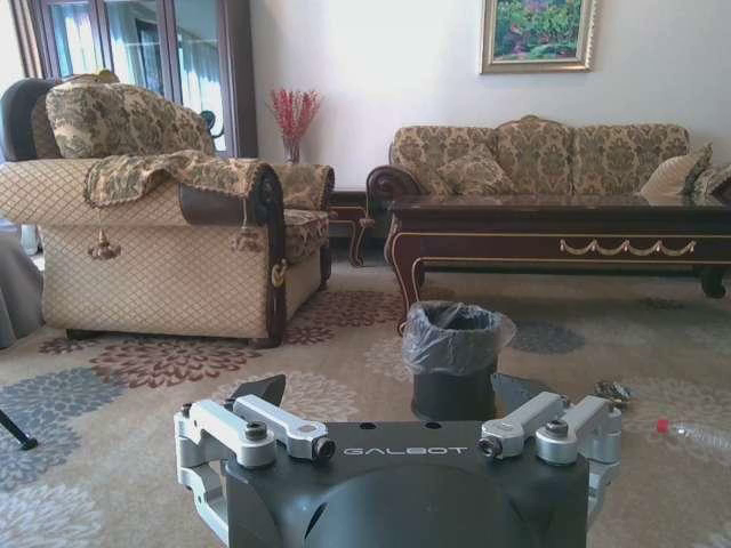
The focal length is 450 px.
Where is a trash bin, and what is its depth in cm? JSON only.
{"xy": [455, 341], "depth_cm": 107.9}
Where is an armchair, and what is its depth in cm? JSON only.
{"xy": [211, 263], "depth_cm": 157.6}
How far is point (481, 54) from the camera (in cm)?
337.8
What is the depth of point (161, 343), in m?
1.694
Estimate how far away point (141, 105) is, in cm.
181.2
